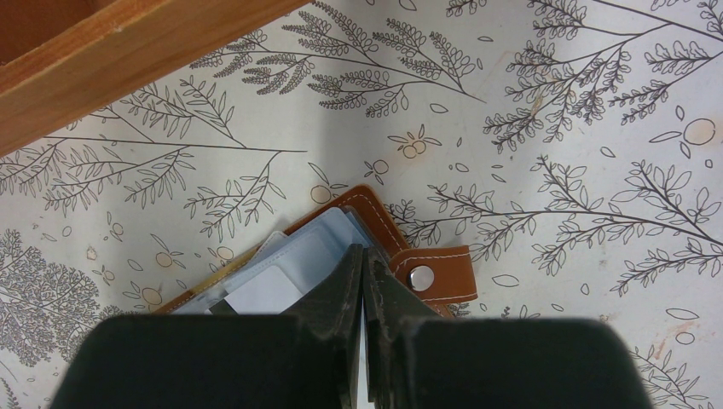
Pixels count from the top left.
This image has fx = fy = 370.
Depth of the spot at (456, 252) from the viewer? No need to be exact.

Depth: 6in.

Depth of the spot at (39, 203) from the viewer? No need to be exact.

Depth: 7in.

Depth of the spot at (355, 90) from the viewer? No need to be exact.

Depth: 5in.

